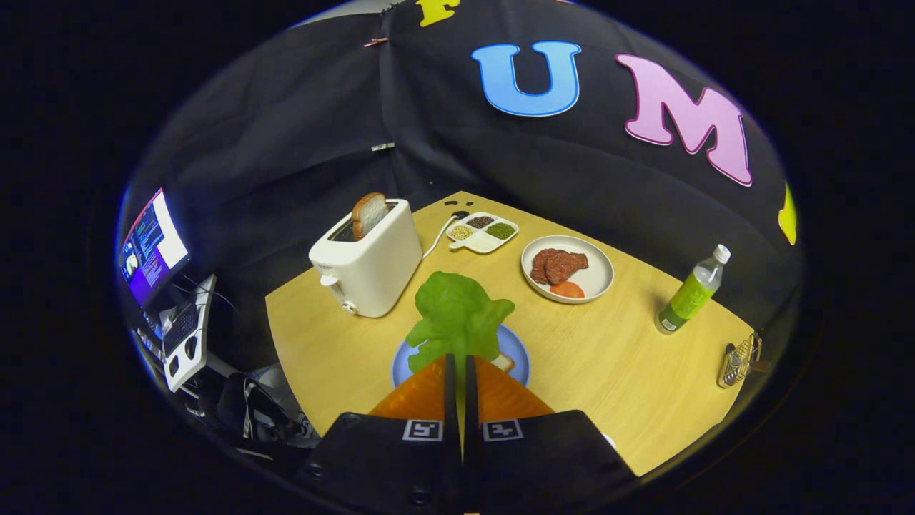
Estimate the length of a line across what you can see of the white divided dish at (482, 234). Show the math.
True size ~ 18.2 cm
Opposite edges: (445, 233), (517, 233)
Size in the image = 517 - 445 = 72 px
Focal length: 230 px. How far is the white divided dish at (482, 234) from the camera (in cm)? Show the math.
Distance = focal length * true size / size in the image = 230 * 18.2 / 72 = 58.1 cm
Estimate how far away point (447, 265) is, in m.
0.518
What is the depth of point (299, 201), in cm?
76.0
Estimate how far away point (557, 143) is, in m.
0.495
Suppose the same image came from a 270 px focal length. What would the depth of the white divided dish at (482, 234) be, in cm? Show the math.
Distance = focal length * true size / size in the image = 270 * 18.2 / 72 = 68.2 cm
